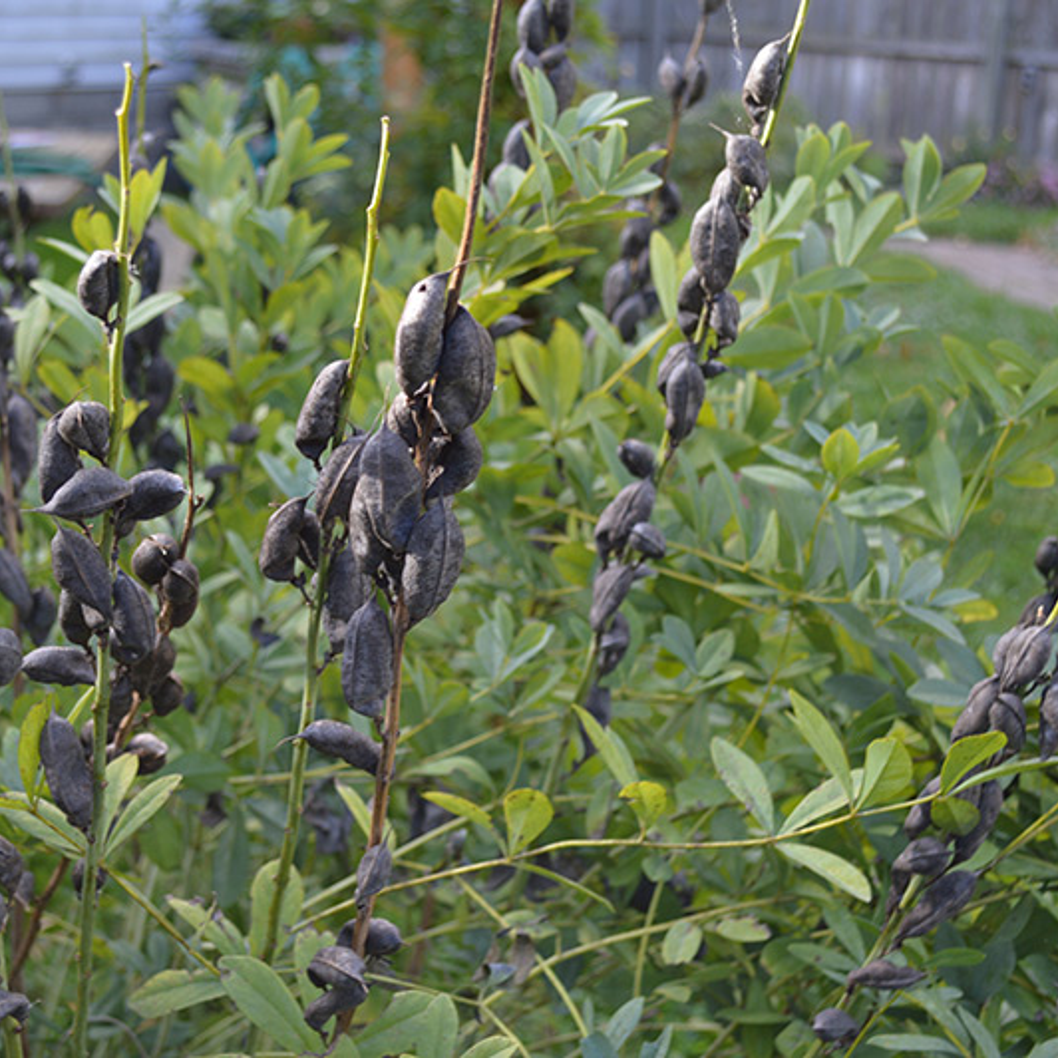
- What gripper opening do I need for the black seed pod at column 66, row 770 in inches? Just the number.
= 0.6
- Sanity check: how long is the black seed pod at column 66, row 770 really in inches? Just the number.
= 1.7
